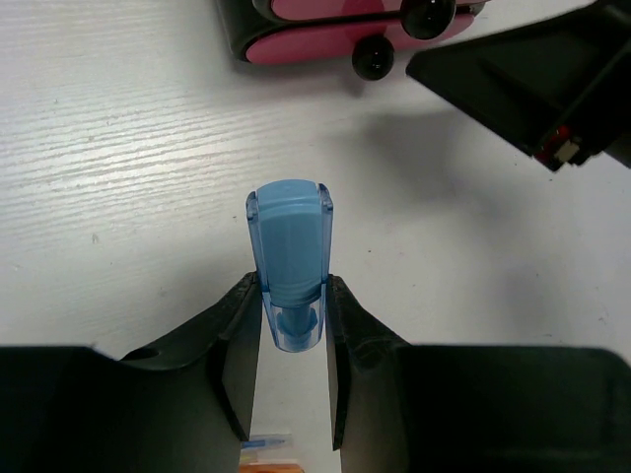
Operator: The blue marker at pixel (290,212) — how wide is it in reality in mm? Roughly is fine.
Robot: 25
